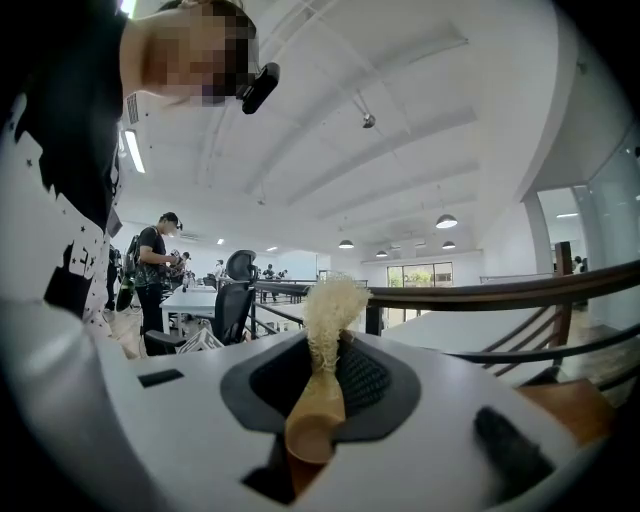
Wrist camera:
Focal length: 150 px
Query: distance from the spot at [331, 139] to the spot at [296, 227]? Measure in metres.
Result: About 3.318 metres apart.
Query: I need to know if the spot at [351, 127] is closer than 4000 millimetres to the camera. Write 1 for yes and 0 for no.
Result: 1
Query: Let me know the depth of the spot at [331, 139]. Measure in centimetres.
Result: The spot at [331, 139] sits about 269.0 centimetres away.
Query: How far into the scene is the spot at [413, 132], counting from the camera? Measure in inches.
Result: Around 88.9 inches.
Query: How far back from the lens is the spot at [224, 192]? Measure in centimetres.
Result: Roughly 384.1 centimetres from the viewpoint.
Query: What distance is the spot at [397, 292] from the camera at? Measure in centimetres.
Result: The camera is 52.3 centimetres from the spot at [397, 292].
